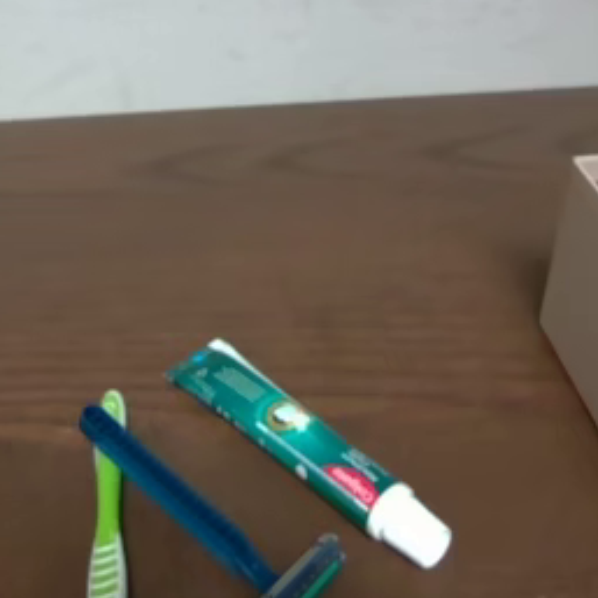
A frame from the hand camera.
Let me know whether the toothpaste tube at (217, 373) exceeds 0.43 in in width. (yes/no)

Yes.

